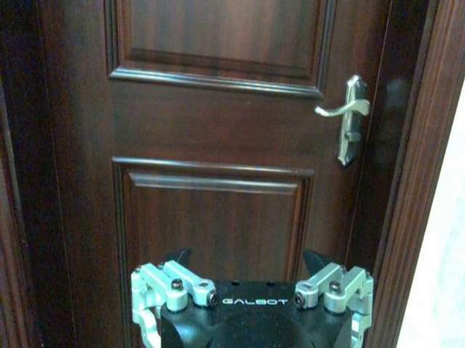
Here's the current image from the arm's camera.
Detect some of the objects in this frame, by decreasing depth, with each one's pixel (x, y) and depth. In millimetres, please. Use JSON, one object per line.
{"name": "brown wooden door", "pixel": [177, 124], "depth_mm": 502}
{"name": "silver door handle", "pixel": [356, 106], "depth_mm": 476}

